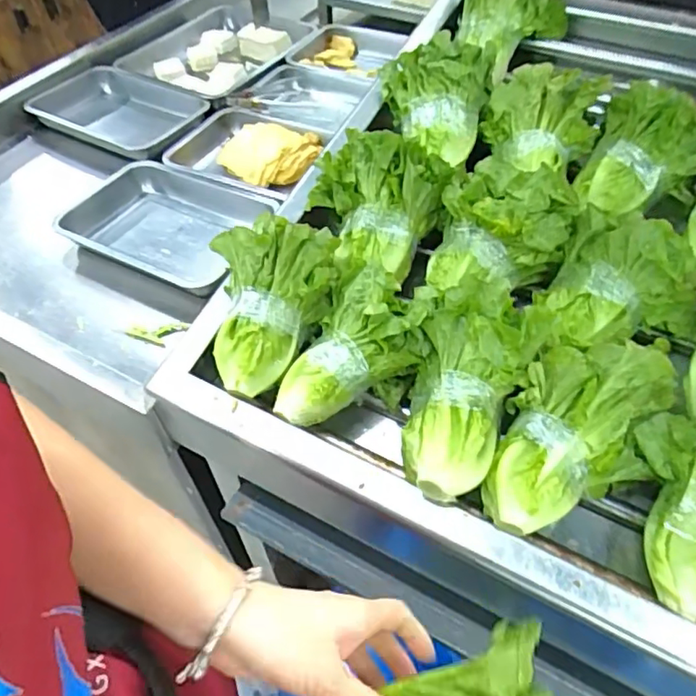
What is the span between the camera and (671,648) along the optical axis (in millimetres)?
455

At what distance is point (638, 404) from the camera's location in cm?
52.3

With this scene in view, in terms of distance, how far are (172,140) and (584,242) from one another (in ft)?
2.626

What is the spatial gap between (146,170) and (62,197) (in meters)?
0.242

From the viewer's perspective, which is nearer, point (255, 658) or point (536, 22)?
point (255, 658)

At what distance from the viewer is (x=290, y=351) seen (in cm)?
61.0

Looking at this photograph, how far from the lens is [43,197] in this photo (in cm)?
110.8

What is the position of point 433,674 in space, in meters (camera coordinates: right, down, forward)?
(0.050, 0.192, 0.342)

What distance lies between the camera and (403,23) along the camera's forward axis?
3.838 feet

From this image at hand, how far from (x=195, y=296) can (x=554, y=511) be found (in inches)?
22.29

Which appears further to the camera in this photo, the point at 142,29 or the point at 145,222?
the point at 142,29

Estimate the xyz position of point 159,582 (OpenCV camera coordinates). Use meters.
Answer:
(-0.098, 0.122, 0.302)

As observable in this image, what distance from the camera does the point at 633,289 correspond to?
58.2cm

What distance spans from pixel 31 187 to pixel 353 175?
0.770 meters

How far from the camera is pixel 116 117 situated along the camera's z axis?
1213 millimetres

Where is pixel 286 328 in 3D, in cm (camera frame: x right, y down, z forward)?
(-6.3, -2.0, 59.8)

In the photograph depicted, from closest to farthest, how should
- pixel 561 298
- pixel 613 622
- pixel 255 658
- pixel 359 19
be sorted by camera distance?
pixel 255 658 → pixel 613 622 → pixel 561 298 → pixel 359 19

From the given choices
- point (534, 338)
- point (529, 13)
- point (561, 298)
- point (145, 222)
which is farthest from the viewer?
point (145, 222)

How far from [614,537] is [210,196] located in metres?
0.768

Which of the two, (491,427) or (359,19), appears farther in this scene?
(359,19)

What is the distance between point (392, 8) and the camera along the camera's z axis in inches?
46.94

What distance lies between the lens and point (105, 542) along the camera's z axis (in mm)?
303

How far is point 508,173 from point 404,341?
226mm
